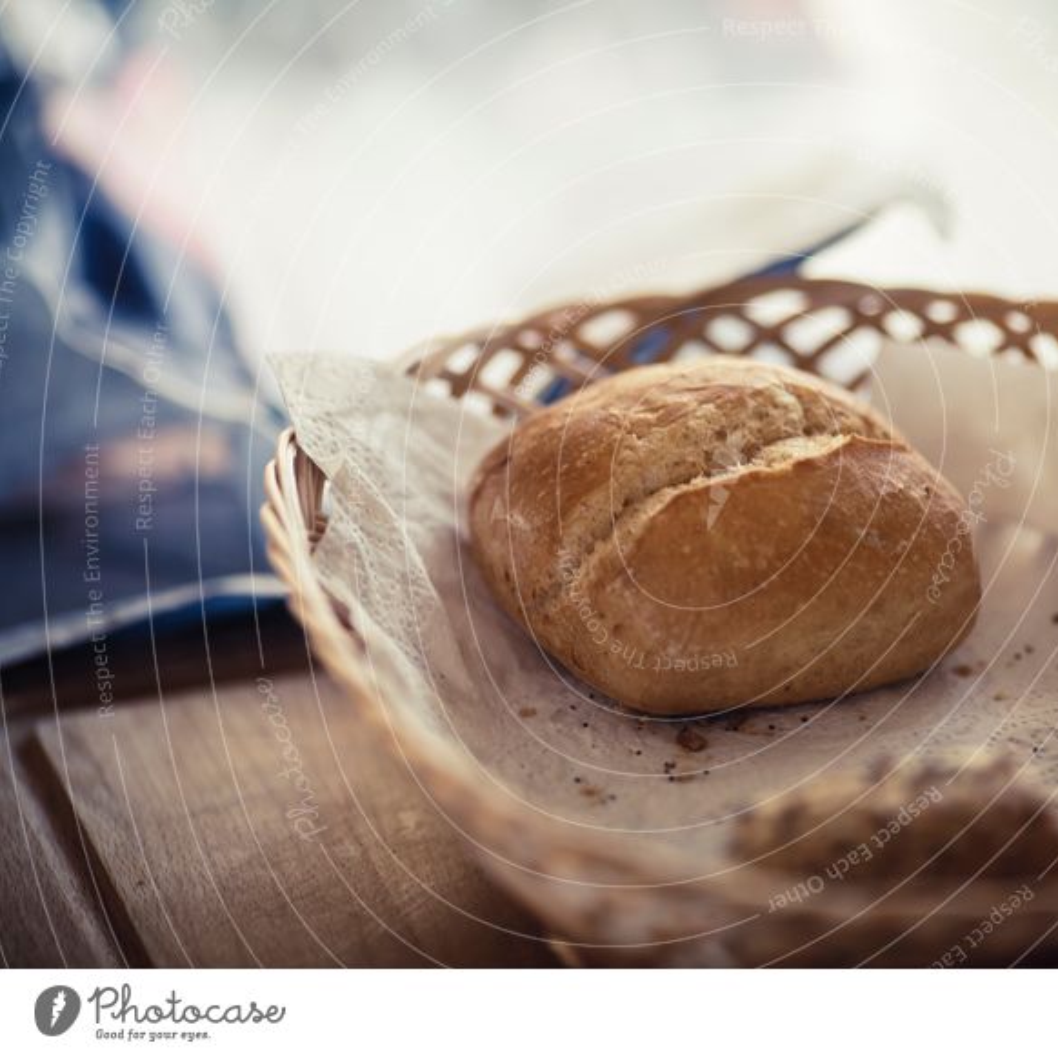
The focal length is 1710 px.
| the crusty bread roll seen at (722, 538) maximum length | 9 cm. |
